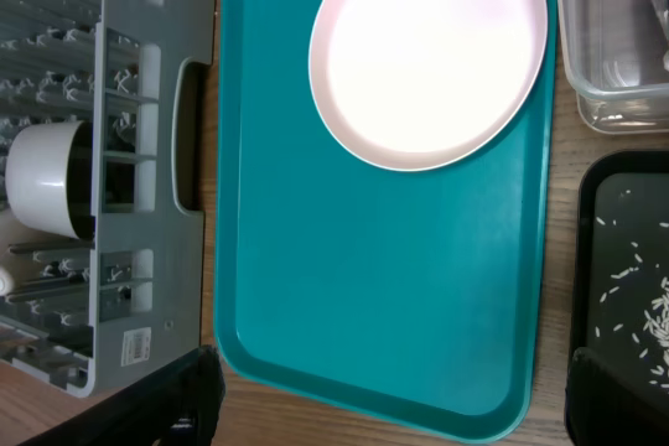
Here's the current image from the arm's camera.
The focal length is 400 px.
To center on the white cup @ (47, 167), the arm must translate left.
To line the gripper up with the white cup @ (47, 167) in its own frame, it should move 30.4 centimetres to the left and 3.1 centimetres down.
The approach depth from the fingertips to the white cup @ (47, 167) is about 26.2 centimetres.
